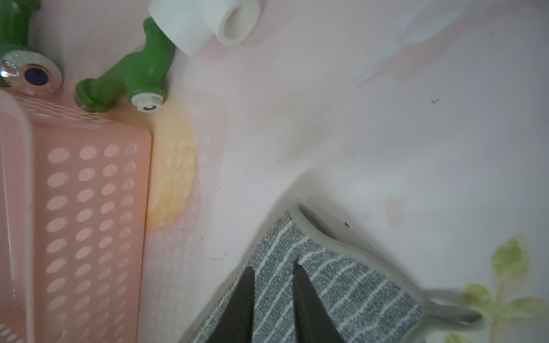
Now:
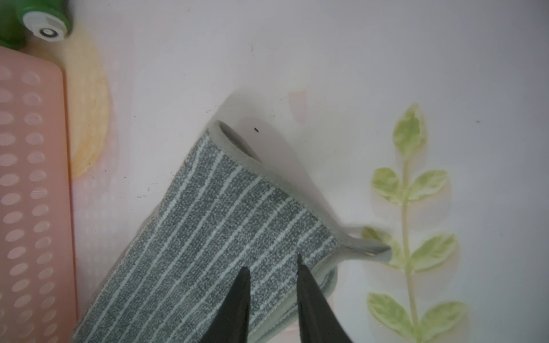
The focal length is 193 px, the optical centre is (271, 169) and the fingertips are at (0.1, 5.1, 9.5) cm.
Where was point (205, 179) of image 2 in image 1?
[284, 255]
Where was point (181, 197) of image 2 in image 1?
[261, 273]
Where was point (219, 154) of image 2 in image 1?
[303, 238]
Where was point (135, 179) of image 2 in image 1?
[212, 242]
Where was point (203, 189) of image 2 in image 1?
[281, 264]
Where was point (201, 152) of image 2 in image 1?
[283, 234]
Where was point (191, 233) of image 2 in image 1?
[270, 304]
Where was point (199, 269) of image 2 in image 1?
[279, 335]
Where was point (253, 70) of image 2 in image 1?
[350, 171]
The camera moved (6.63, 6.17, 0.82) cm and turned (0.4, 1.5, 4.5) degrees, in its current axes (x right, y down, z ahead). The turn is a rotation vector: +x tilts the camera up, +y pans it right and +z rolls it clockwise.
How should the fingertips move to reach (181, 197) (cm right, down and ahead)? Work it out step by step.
In image 1: (261, 273)
Lens distortion: small
With the camera's turn undone = (261, 273) rotated by (-0.4, -1.5, -4.5) degrees = (264, 276)
Shift in x = 264 − 181 = 83 px
Pixels from centre = 264 − 271 = -7 px
Depth = (focal length × move right − pixels from centre × move ahead) / shift = (193 × 6.63 − (-7) × 0.82) / 83 = (1279.59 − (-5.74)) / 83 = 1285.33 / 83 = 15.5 cm
Right of the camera ≈ -7.2 cm
Down from the camera ≈ 2.1 cm
Offset = (right, down, depth) − fingertips = (-7.2, 2.1, 15.5) − (0.1, 5.1, 9.5) = (-7.3, -3.0, 6.0) cm
Between the fingers? no
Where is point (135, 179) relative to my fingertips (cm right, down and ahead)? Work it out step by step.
In image 1: (212, 242)
Lens distortion: small
With the camera's turn undone = (212, 242) rotated by (-0.4, -1.5, -4.5) degrees = (212, 249)
Shift in x = 212 − 135 = 77 px
Pixels from centre = 212 − 271 = -59 px
Depth = (focal length × move right − pixels from centre × move ahead) / shift = (193 × 6.63 − (-59) × 0.82) / 77 = (1279.59 − (-48.38)) / 77 = 1327.97 / 77 = 17.2 cm
Right of the camera = (x − centre x) × depth / focal length = (135 − 271) × 17.2 / 193 = -12.1 cm
Down from the camera = (y − centre y) × depth / focal length = (179 − 169) × 17.2 / 193 = 0.9 cm
Offset = (right, down, depth) − fingertips = (-12.1, 0.9, 17.2) − (0.1, 5.1, 9.5) = (-12.2, -4.2, 7.7) cm
Between the fingers? no
